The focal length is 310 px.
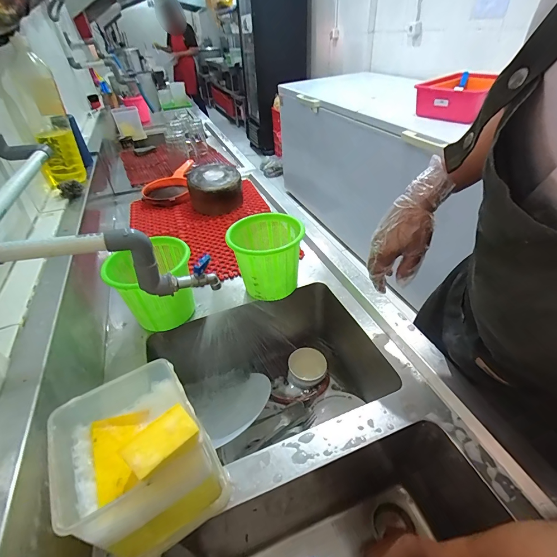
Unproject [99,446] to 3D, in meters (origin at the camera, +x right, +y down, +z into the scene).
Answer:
(-0.207, 0.195, 0.362)

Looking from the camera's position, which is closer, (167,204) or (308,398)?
(308,398)

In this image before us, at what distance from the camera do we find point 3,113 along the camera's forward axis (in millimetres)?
730

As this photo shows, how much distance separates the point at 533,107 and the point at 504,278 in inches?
5.17

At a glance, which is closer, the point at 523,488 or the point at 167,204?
the point at 523,488

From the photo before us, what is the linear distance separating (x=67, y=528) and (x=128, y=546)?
125mm

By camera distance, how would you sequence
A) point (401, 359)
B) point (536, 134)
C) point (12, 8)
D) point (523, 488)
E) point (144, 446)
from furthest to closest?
point (12, 8) → point (401, 359) → point (523, 488) → point (144, 446) → point (536, 134)

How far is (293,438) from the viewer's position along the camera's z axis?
458mm

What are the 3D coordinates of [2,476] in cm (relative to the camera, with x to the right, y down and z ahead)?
(-27.0, 19.4, 30.5)

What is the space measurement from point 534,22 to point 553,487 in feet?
8.112

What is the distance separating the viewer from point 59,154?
2.783ft

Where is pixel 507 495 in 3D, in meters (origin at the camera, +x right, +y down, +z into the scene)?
(0.282, 0.267, 0.385)

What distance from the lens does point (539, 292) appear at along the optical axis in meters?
0.226

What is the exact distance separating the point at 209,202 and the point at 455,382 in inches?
33.14

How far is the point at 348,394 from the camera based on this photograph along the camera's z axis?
0.727m

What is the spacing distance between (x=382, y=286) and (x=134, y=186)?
3.712 feet

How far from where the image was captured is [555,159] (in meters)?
0.214

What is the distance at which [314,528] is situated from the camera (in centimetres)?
57.2

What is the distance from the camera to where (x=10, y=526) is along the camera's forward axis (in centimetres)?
28.0

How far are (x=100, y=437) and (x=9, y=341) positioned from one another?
194 millimetres

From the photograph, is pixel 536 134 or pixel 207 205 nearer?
pixel 536 134

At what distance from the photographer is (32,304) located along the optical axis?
0.486 meters

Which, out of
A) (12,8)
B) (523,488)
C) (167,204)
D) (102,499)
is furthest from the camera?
(167,204)
